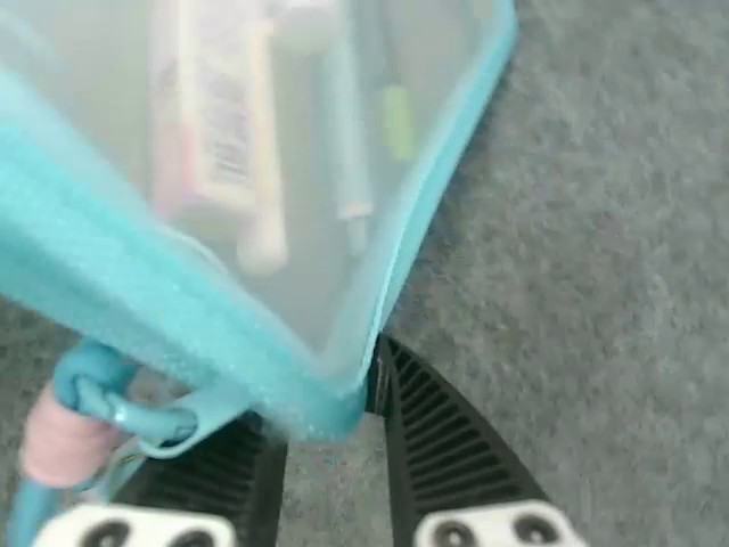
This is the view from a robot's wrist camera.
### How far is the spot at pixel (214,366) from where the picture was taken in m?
0.090

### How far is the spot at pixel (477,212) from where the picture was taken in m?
0.224

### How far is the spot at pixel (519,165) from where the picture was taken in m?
0.235

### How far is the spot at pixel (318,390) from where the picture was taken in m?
0.106

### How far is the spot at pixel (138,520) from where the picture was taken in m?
0.072

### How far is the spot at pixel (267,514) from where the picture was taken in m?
0.088

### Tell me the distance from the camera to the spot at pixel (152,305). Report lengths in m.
0.082

